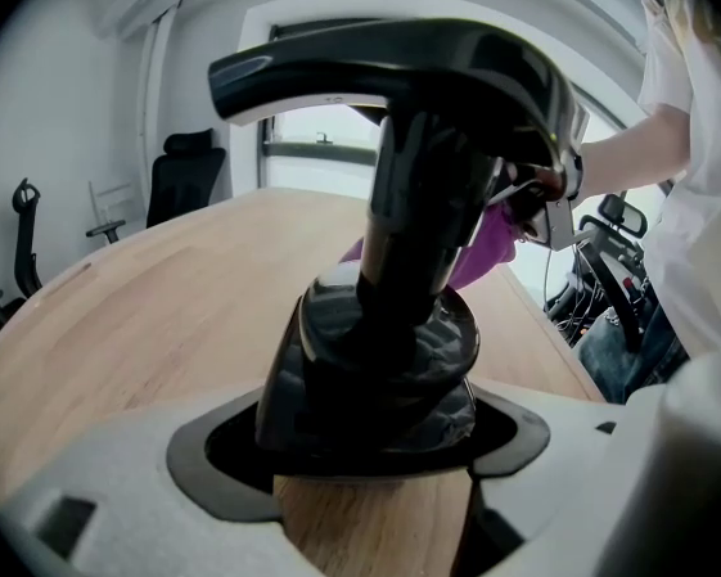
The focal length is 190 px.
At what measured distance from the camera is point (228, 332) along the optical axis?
135mm

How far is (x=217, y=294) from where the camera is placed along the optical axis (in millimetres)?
165

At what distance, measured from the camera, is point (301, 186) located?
1.256m

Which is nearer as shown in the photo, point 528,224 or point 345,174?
point 528,224

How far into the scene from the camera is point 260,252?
0.238 m

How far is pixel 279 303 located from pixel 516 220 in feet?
0.741

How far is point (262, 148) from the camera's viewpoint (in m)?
1.082

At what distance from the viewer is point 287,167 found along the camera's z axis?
118.3 centimetres

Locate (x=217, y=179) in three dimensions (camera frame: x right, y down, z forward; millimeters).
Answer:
(-892, -674, 961)

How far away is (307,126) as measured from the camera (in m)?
1.026

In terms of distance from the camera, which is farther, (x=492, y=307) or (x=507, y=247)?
(x=492, y=307)

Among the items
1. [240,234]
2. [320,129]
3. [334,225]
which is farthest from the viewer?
[320,129]

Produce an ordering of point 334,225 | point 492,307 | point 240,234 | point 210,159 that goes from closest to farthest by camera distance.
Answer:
1. point 492,307
2. point 240,234
3. point 334,225
4. point 210,159

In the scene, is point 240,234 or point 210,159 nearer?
point 240,234

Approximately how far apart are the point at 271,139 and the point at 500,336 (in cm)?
158.0

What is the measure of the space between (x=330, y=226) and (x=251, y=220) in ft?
0.516

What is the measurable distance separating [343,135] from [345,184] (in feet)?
1.035

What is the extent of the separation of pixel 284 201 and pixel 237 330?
17.71 inches

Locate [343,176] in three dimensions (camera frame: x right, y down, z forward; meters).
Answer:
(-0.111, -0.727, 1.156)

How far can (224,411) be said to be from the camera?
67 millimetres

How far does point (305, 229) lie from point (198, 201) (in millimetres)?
1044

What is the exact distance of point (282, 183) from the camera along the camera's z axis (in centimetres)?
126.0

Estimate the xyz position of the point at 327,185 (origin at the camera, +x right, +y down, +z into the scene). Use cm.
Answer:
(-22.9, -69.8, 121.8)
